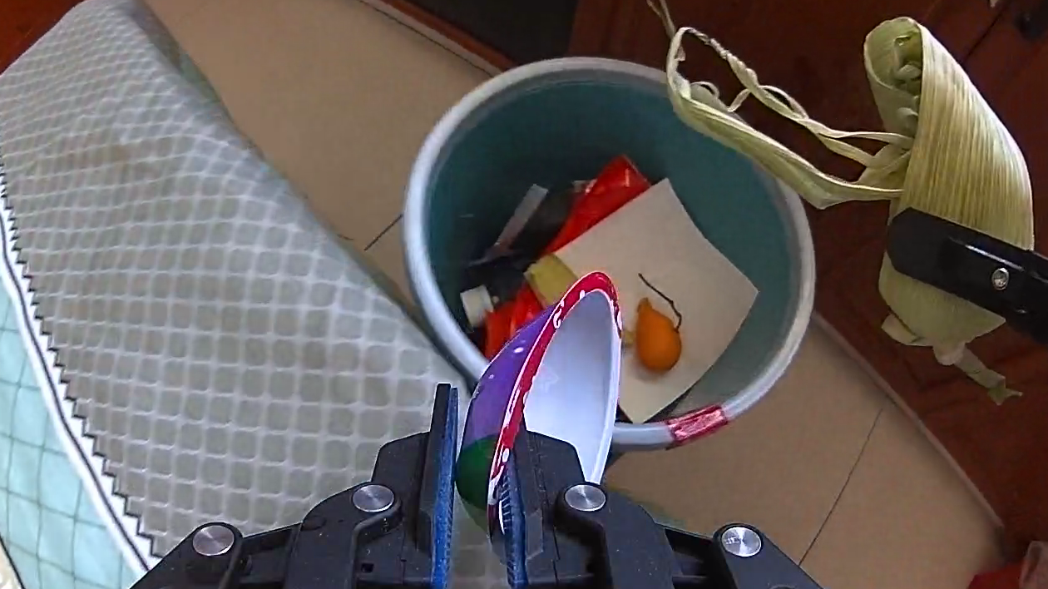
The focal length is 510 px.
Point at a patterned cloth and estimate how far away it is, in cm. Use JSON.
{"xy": [101, 339], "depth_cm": 17.6}
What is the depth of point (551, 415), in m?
0.122
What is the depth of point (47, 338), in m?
0.176
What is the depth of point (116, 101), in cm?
22.4
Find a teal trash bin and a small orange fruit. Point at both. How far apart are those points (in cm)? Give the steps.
Teal trash bin: pixel (549, 121), depth: about 32.5 cm
Small orange fruit: pixel (655, 331), depth: about 32.4 cm
Gap across the image: about 15.6 cm
Depth gap = 32.5 - 32.4 = 0.1 cm
Straight-line distance = sqrt(gap across the image^2 + depth gap^2) = sqrt(15.6^2 + 0.1^2) = 15.6 cm
